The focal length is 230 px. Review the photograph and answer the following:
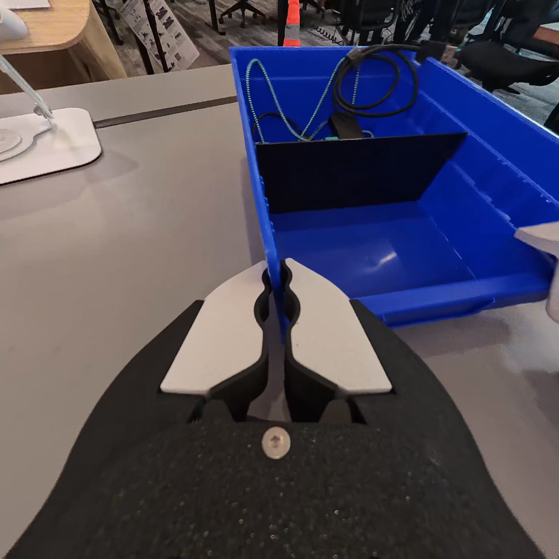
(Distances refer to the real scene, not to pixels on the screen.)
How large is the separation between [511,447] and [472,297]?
10.1 centimetres

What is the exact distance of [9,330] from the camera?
17.9 centimetres

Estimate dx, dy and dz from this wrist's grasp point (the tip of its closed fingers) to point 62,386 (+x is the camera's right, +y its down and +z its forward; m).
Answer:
(-0.146, 0.083, 0.016)

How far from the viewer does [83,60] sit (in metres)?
1.001

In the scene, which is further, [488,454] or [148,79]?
[148,79]

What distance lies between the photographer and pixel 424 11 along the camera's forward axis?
2452 millimetres

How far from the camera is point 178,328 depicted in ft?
0.267

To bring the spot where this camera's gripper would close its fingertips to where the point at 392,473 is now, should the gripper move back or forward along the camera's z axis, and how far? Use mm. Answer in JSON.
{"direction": "back", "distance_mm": 98}

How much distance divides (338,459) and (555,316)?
0.197m

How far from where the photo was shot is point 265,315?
0.106 metres

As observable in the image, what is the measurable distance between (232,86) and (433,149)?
40.4cm

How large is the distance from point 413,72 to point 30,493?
466 millimetres

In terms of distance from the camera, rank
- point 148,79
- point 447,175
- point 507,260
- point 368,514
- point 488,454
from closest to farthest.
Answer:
point 368,514, point 488,454, point 507,260, point 447,175, point 148,79

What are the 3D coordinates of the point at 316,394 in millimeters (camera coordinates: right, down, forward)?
(11, 33, 68)

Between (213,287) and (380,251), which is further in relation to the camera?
(380,251)

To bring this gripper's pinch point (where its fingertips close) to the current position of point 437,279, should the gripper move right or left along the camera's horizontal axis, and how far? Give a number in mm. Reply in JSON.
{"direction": "right", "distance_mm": 146}

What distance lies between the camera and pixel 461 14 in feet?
7.408

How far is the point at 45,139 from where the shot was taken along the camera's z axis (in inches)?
12.41

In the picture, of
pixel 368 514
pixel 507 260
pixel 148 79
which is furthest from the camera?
pixel 148 79

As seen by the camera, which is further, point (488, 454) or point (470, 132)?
point (470, 132)

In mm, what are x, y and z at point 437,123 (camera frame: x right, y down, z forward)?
(161, -159, 239)

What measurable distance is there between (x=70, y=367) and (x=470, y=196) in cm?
35.4

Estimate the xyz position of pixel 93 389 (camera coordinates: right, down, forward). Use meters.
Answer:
(-0.126, 0.075, 0.159)

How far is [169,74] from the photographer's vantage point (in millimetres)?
462

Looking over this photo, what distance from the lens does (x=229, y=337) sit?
0.078 m

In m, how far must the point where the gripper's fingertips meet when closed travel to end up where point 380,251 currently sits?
0.133

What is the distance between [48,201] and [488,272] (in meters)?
0.446
